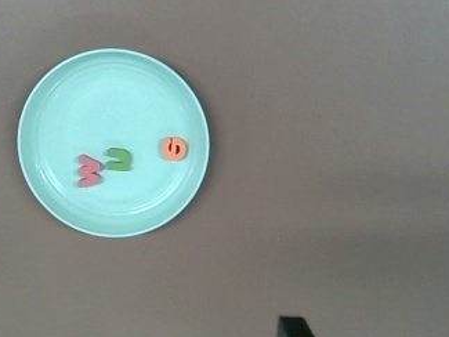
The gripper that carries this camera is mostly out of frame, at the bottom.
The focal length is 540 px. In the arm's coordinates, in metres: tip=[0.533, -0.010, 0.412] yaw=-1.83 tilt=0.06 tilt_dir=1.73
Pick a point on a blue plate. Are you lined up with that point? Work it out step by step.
Blue plate: at (105, 100)
Where the gripper would land: (165, 136)
Offset right in the picture ≈ -0.062 m
Offset up in the picture ≈ 0.039 m
Picture right, in the arm's axes = (cos(yaw), sin(yaw)) = (cos(-1.83), sin(-1.83)) = (-0.256, -0.967)
Picture up, in the arm's axes = (-sin(yaw), cos(yaw)) = (0.967, -0.256)
Move = offset right × picture right + offset up × picture up = -0.062 × (-0.256, -0.967) + 0.039 × (0.967, -0.256) = (0.054, 0.050) m
Goal = tip + move = (0.533, -0.010) + (0.054, 0.050) = (0.587, 0.040) m
Distance to move = √(0.054² + 0.050²) = 0.074 m
Lined up (within 0.02 m)? 0.074 ≥ 0.02, so no
